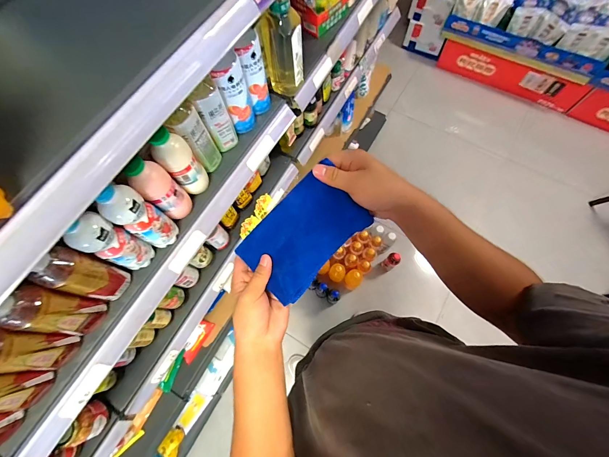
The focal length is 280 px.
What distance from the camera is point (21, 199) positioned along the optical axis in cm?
29.7

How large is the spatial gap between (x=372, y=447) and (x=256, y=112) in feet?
2.240

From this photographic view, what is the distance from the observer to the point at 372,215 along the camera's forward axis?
0.395m

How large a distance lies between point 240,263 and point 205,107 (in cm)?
33.3

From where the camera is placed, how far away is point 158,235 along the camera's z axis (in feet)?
1.744

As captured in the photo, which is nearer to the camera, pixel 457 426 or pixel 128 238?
pixel 457 426

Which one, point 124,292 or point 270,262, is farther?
point 124,292

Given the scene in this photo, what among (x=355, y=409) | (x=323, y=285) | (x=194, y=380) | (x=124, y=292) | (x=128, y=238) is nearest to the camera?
(x=355, y=409)

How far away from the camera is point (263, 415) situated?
0.346 metres

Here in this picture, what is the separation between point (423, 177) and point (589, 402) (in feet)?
7.003

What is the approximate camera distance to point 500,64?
1698 millimetres

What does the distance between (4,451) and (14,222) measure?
456 mm

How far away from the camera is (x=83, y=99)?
0.513 metres

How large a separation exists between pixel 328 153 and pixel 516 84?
54.11 inches

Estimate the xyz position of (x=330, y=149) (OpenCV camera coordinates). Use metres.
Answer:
(0.120, -0.371, 1.312)

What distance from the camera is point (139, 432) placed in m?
0.939

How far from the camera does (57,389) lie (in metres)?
0.498

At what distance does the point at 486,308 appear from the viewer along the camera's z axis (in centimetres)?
39.7

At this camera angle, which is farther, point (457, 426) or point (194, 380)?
point (194, 380)

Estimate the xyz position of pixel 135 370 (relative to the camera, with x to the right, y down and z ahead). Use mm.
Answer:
(-466, 391, 773)

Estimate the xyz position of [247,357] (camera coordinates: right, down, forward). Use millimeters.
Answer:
(-73, 164, 358)

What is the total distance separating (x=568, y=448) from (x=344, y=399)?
20.6 centimetres

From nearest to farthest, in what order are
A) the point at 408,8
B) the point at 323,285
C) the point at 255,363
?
1. the point at 255,363
2. the point at 323,285
3. the point at 408,8
